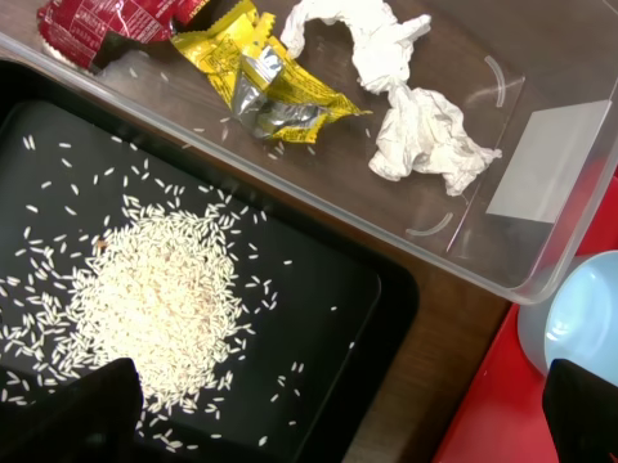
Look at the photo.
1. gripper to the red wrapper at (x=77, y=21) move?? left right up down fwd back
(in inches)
Left by 5.4 inches; up by 3.0 inches; forward by 6.6 inches.
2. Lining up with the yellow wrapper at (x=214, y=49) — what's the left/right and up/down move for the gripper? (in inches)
Left by 3.0 inches; up by 2.4 inches.
